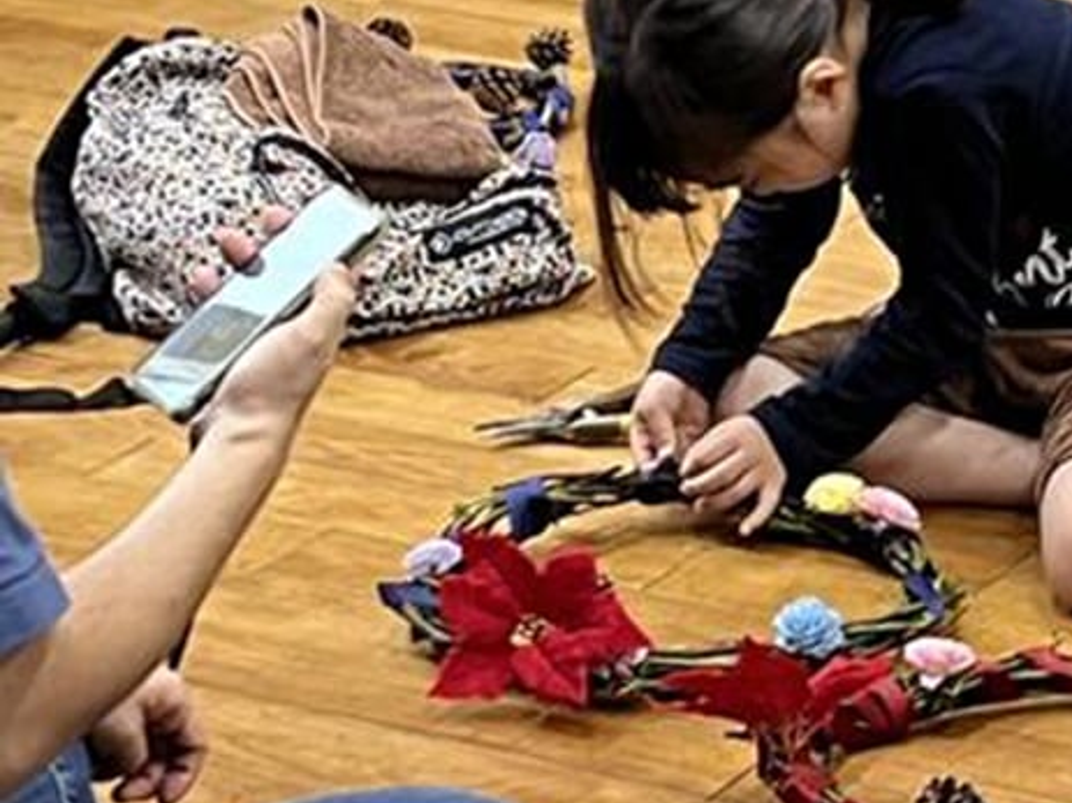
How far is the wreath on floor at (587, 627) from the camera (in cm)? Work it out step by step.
Endpoints: (376, 587), (958, 590)
True size ≈ 36.4 cm
Size in the image = √((958 - 376)² + (590 - 587)²) = 582 px
Focal length ≈ 3760 px
Depth = focal length × true size / size in the image = 3760 × 36.4 / 582 = 235.2 cm
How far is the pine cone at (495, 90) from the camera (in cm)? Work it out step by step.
Endpoints: (447, 66), (534, 75)
True size ≈ 7.6 cm
Size in the image = √((534 - 447)² + (75 - 66)²) = 87 px
Depth = focal length × true size / size in the image = 3760 × 7.6 / 87 = 328.5 cm
